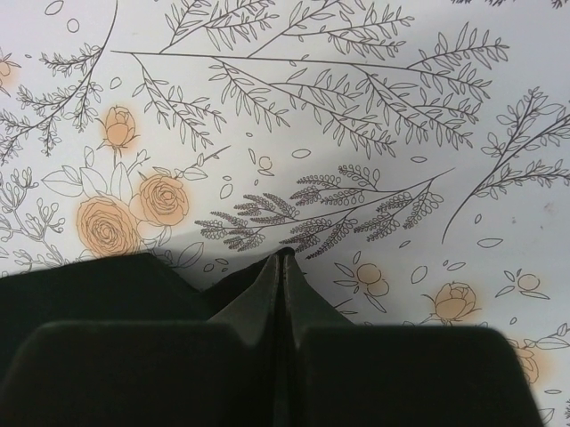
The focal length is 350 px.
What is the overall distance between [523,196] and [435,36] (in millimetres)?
69

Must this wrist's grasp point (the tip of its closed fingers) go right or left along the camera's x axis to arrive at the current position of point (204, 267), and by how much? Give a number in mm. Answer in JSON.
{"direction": "left", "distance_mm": 40}

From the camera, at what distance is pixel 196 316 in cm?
17.3

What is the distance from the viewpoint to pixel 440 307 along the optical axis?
154mm

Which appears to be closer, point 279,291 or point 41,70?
point 279,291

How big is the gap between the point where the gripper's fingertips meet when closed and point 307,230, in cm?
1.9

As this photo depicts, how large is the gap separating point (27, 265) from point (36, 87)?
10.5 centimetres

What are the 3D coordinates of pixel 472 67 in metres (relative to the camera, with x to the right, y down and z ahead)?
(0.067, -0.054, 0.124)

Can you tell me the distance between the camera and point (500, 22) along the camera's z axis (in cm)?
11.8

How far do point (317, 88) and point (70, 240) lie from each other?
157 millimetres

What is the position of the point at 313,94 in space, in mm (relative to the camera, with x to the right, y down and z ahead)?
(11, -49, 140)

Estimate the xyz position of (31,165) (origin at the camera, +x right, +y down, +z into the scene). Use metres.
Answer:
(-0.135, -0.027, 0.184)

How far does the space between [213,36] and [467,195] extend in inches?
4.75

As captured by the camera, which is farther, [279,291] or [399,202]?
[399,202]

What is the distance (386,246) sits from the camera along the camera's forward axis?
151mm

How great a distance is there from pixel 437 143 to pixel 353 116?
3.4 cm

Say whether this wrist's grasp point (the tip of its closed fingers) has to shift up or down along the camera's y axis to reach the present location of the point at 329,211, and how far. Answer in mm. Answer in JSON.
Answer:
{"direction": "up", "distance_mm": 22}

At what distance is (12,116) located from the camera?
17.8cm

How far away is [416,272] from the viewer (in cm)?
15.2

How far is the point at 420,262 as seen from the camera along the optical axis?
0.492 feet

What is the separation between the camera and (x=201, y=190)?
0.165 metres

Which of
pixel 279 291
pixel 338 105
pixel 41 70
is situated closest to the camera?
pixel 279 291

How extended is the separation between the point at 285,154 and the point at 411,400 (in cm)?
12.8

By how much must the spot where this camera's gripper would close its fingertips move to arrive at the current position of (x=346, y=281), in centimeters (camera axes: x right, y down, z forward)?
(3.0, 1.0, 1.2)

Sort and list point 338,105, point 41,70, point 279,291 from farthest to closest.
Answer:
point 41,70 → point 338,105 → point 279,291

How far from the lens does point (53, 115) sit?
17.1 cm
